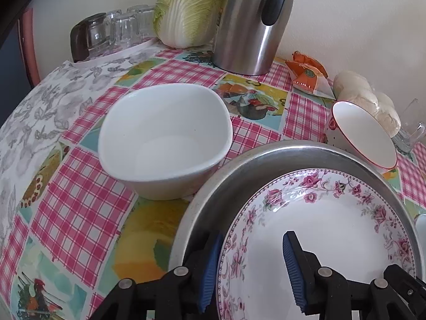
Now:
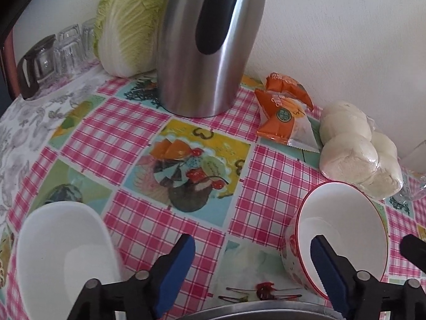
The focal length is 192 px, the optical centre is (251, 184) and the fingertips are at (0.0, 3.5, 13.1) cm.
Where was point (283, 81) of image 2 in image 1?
[305, 56]
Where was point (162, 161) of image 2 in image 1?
[229, 93]
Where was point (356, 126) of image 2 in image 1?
[360, 82]
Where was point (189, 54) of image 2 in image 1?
[245, 28]
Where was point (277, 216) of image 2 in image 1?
[313, 131]
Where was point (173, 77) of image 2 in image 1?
[230, 44]
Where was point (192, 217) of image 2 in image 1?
[257, 123]
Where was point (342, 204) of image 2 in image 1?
[357, 121]
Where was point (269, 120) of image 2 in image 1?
[299, 77]
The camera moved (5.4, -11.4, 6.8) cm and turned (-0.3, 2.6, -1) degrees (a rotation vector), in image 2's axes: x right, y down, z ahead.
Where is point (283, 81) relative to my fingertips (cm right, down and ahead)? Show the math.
Match in image 1: (305, 56)
Lens distortion: too large to triangulate
Depth by eye ≈ 27.4 cm
Right of the camera ≈ 5.2 cm
Down from the camera ≈ -16.5 cm
Offset = (right, down, depth) - fingertips = (5.2, -16.5, 27.4) - (0.0, 3.5, 13.1) = (5.2, -20.0, 14.3) cm
Would the fingertips close on that exact spot? no
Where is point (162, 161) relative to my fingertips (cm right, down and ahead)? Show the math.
Match in image 1: (229, 93)
Lens distortion: too large to triangulate
Depth by eye ≈ 19.4 cm
Right of the camera ≈ -9.8 cm
Down from the camera ≈ -2.5 cm
Offset = (right, down, depth) - fingertips = (-9.8, -2.5, 19.4) - (0.0, 3.5, 13.1) = (-9.8, -6.0, 6.3) cm
Would the fingertips close on that exact spot? no
